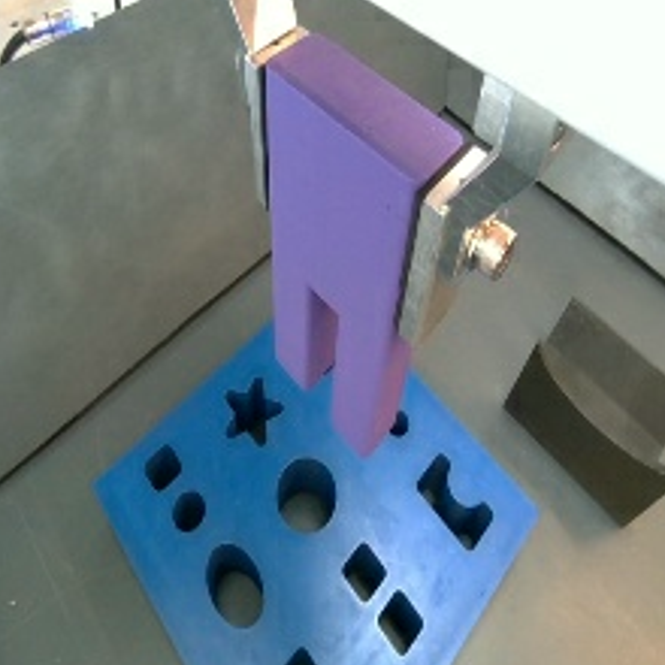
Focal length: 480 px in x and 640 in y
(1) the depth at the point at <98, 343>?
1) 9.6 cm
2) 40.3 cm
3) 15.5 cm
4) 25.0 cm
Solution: 2)
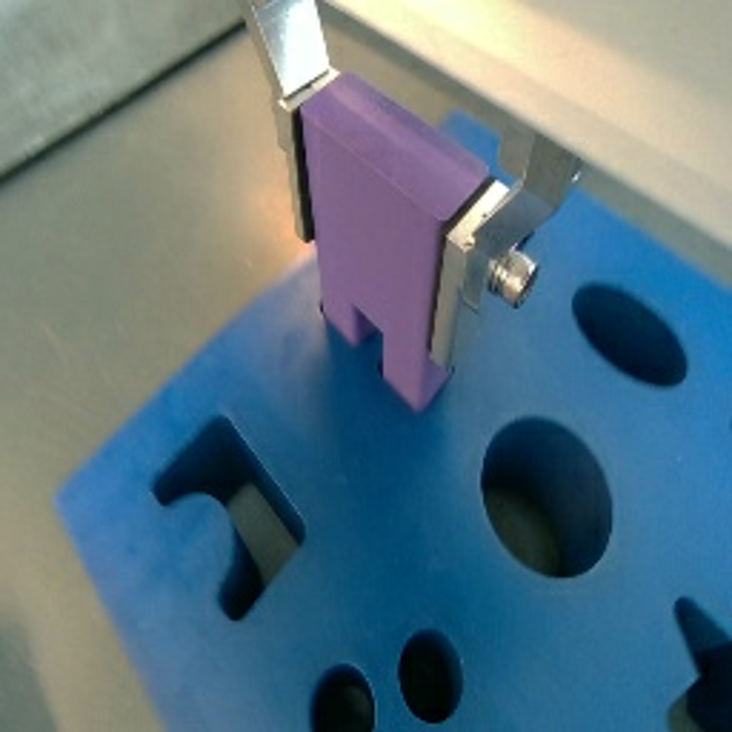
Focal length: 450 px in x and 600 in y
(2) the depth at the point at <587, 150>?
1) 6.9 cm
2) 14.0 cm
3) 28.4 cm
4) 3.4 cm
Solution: 1)
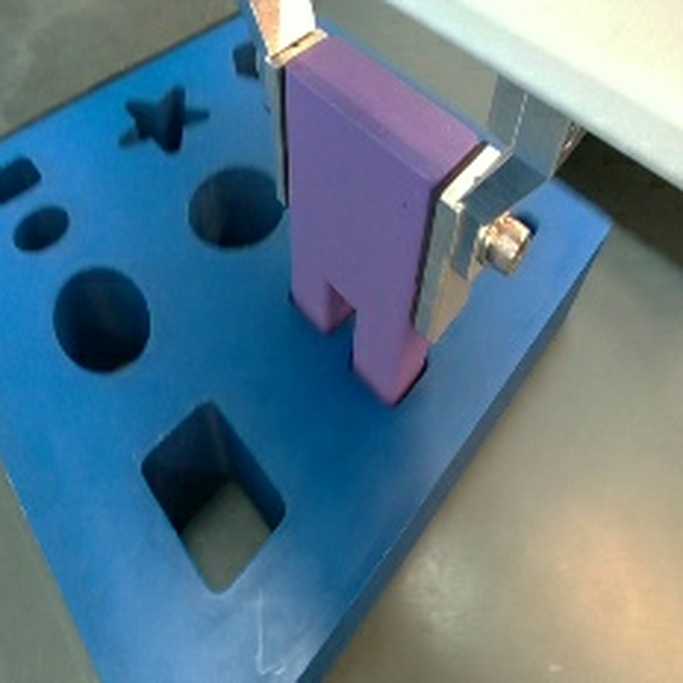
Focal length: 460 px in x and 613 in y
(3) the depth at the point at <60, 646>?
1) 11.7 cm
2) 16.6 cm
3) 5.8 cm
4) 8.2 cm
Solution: 2)
